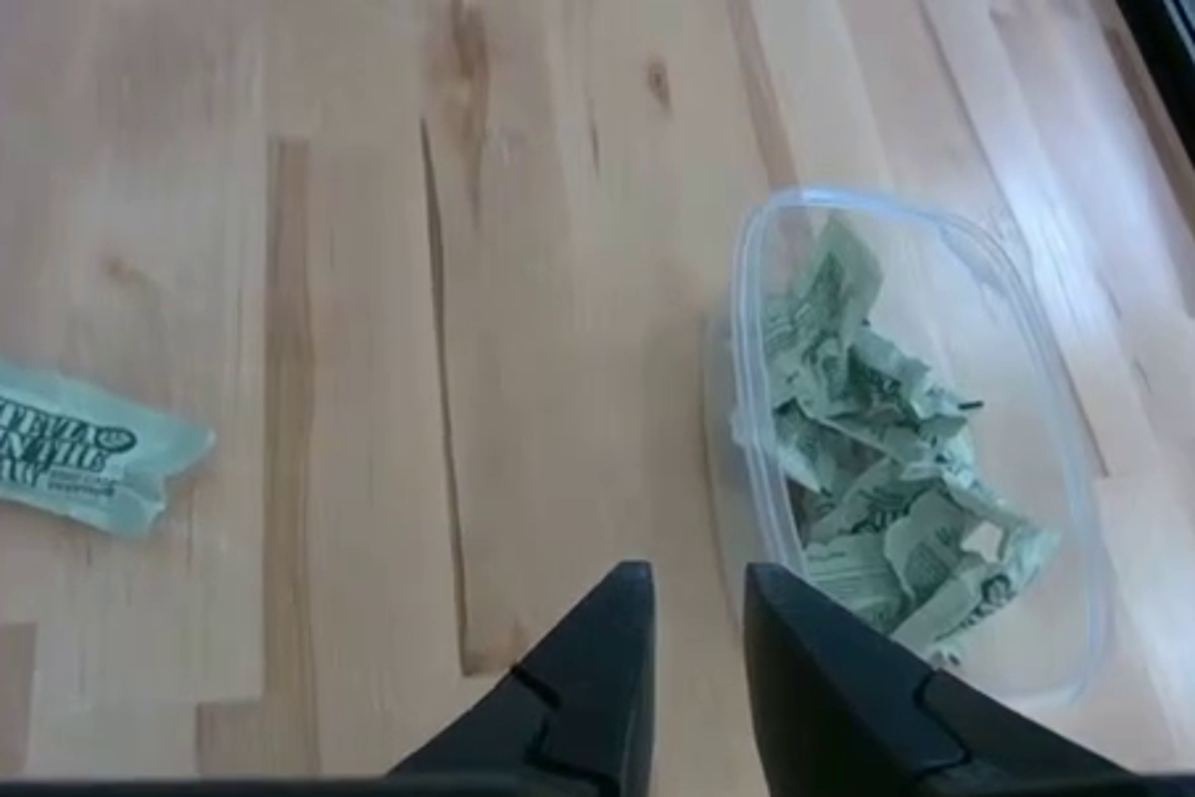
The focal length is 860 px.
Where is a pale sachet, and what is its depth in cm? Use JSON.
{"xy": [11, 428], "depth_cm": 18.5}
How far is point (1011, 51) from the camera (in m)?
0.39
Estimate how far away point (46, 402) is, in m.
0.19
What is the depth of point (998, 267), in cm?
32.7
